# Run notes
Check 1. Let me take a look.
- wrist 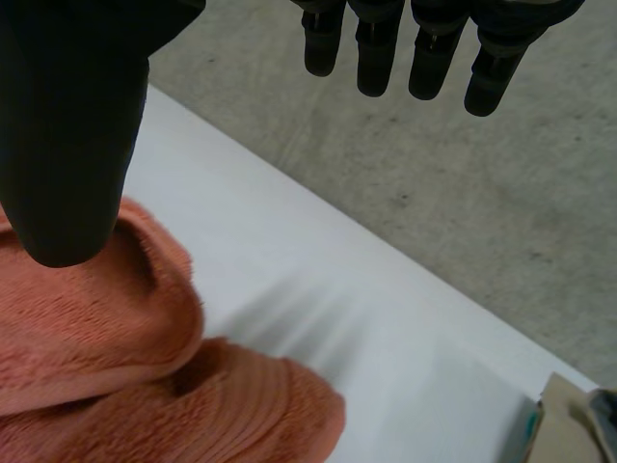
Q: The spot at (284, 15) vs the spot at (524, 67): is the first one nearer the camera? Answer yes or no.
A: No
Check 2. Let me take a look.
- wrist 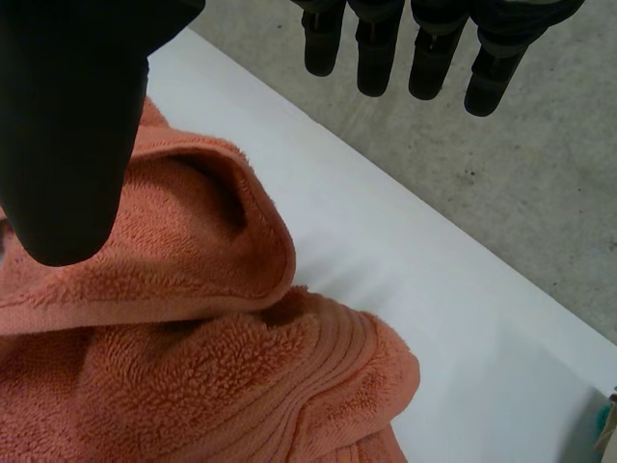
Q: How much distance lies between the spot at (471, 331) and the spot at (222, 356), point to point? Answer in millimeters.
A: ~305 mm
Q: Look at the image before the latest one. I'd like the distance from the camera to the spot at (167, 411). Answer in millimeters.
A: ~115 mm
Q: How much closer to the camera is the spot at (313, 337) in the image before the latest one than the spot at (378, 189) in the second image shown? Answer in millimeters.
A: 221 mm
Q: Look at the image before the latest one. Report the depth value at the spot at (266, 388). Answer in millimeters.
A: ~150 mm
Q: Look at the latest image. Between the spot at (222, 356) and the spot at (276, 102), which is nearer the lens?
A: The spot at (222, 356)
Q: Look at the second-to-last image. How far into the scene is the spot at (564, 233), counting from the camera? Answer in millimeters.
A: ~522 mm
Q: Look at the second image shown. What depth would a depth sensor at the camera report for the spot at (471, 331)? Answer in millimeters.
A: ~354 mm
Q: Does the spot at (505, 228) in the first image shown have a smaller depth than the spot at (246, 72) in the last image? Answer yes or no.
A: Yes
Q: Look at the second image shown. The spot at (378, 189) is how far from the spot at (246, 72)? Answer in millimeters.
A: ~363 mm
